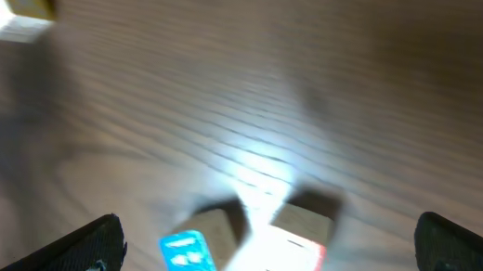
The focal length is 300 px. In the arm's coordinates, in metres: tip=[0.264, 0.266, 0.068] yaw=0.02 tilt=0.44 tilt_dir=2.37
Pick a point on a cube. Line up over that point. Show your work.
Cube: pixel (10, 10)
Going straight down, the gripper lands at: (310, 172)
Gap right in the picture ≈ -0.189 m
Gap up in the picture ≈ 0.097 m
Picture right, in the arm's axes = (cos(yaw), sin(yaw)) = (cos(0.02), sin(0.02)) = (1.000, 0.020)
Picture up, in the arm's axes = (-sin(yaw), cos(yaw)) = (-0.020, 1.000)
Move = gap right × picture right + gap up × picture up = -0.189 × (1.000, 0.020) + 0.097 × (-0.020, 1.000) = (-0.191, 0.093) m
Goal = tip + move = (0.264, 0.266) + (-0.191, 0.093) = (0.073, 0.359) m
Length of the move = √((-0.191)² + 0.093²) = 0.212 m
Already lined up (within 0.02 m)? 0.212 ≥ 0.02, so no
